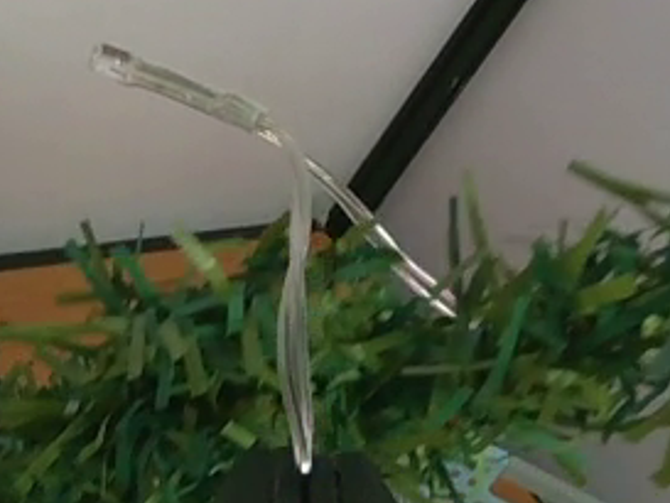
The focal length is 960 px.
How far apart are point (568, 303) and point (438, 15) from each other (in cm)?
77.4

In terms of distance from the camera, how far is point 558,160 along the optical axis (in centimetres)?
86.3

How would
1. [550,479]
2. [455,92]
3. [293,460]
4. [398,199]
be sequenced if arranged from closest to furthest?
1. [293,460]
2. [550,479]
3. [455,92]
4. [398,199]

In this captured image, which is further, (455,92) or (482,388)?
(455,92)

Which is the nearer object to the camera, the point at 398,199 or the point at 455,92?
the point at 455,92

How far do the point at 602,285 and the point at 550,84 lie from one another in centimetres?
78.8

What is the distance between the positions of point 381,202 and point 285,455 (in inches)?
35.83

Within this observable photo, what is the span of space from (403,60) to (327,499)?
0.814 metres

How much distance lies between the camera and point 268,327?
11.7 centimetres

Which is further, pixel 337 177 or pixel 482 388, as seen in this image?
pixel 337 177

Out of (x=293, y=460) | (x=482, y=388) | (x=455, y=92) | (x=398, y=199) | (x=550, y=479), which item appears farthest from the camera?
(x=398, y=199)

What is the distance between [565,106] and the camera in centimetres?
85.3

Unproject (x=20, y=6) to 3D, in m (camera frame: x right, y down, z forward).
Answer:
(-0.189, -0.147, 0.560)

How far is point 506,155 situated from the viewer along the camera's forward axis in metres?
0.897

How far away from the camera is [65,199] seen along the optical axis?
2.405ft

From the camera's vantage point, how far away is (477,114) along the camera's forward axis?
91.5 centimetres

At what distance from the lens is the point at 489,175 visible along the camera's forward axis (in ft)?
2.993

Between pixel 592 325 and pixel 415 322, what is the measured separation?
2.4 centimetres

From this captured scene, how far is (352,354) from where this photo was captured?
119 millimetres

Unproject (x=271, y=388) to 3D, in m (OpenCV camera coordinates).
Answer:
(-0.008, 0.016, 0.116)

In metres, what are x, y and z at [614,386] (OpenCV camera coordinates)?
(0.032, 0.015, 0.112)

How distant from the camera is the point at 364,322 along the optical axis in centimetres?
11.9

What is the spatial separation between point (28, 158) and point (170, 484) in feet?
1.919
